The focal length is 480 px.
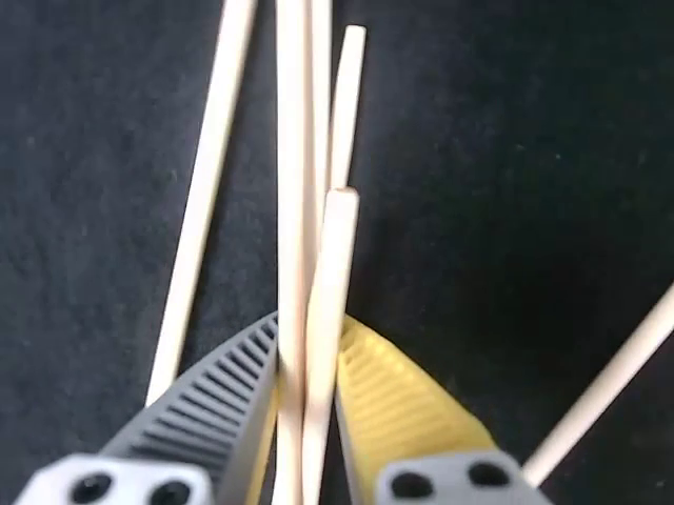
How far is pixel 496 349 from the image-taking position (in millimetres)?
133

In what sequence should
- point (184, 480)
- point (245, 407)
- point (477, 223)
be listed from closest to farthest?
1. point (184, 480)
2. point (245, 407)
3. point (477, 223)

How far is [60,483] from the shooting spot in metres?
0.07

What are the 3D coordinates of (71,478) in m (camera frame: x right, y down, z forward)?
(-0.038, 0.035, 0.071)

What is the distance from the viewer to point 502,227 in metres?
0.12

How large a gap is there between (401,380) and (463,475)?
28 mm

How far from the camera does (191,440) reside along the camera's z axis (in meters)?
0.09

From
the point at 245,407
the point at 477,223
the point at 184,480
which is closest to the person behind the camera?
the point at 184,480

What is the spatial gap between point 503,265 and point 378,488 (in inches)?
2.82

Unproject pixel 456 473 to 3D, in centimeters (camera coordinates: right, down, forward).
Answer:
(2.0, 3.6, 7.5)

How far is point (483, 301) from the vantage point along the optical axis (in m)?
0.13

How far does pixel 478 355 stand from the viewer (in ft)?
0.44

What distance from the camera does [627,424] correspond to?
0.431 ft

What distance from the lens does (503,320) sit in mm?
130

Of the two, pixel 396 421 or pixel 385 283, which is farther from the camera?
pixel 385 283

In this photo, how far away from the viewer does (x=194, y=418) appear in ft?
0.30

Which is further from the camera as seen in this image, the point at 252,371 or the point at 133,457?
the point at 252,371

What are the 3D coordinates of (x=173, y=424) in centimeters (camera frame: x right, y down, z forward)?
(-2.8, 3.3, 8.8)

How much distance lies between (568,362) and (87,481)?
120 millimetres

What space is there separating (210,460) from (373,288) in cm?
6.3

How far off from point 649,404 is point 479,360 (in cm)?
4.6

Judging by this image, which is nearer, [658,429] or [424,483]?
[424,483]

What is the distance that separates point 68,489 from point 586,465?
0.436 ft
